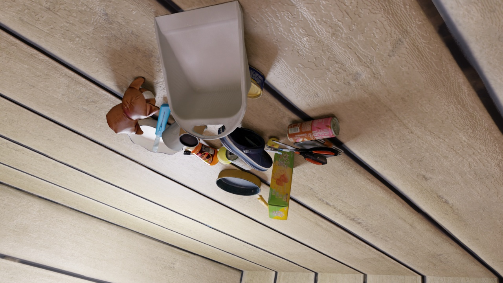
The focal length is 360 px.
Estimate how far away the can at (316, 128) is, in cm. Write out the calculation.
Edges: (287, 133), (339, 126)
Physical span across the line of sight ≈ 15.6 cm
Span in the image = √((339 - 287)² + (133 - 126)²) = 52 px
Distance = focal length × physical span / span in the image = 360 × 15.6 / 52 = 108.0 cm
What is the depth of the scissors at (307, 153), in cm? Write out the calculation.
Edges: (266, 146), (336, 156)
Physical span across the line of sight ≈ 22.4 cm
Span in the image = √((336 - 266)² + (156 - 146)²) = 71 px
Distance = focal length × physical span / span in the image = 360 × 22.4 / 71 = 113.6 cm
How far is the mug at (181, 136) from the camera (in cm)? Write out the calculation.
Edges: (163, 131), (203, 131)
Physical span across the line of sight ≈ 13.3 cm
Span in the image = 203 - 163 = 40 px
Distance = focal length × physical span / span in the image = 360 × 13.3 / 40 = 119.7 cm
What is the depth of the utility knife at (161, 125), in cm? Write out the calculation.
Edges: (166, 103), (156, 152)
Physical span across the line of sight ≈ 16.6 cm
Span in the image = √((166 - 156)² + (152 - 103)²) = 50 px
Distance = focal length × physical span / span in the image = 360 × 16.6 / 50 = 119.5 cm
